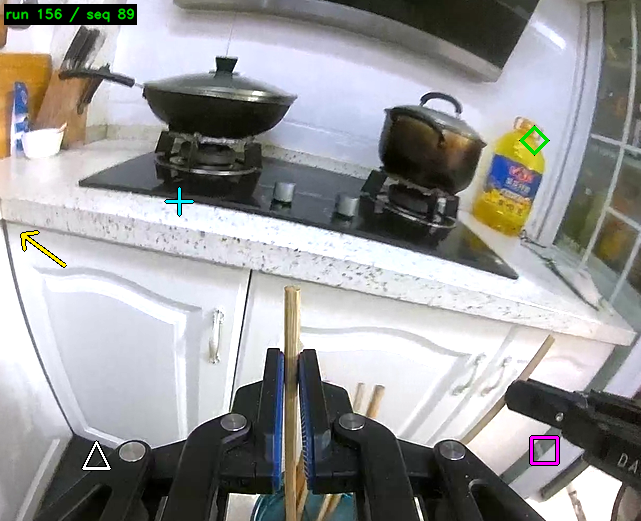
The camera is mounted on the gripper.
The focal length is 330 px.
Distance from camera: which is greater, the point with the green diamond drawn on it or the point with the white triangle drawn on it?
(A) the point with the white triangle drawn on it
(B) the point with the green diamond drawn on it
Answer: B
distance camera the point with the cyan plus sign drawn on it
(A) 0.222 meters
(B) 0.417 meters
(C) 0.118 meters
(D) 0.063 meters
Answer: B
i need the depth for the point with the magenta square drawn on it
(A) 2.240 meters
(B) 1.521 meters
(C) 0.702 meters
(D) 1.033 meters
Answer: C
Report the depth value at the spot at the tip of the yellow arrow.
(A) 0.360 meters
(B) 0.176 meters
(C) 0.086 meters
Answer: A
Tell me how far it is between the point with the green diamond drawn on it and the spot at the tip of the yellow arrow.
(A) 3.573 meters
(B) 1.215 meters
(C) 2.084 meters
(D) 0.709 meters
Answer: B
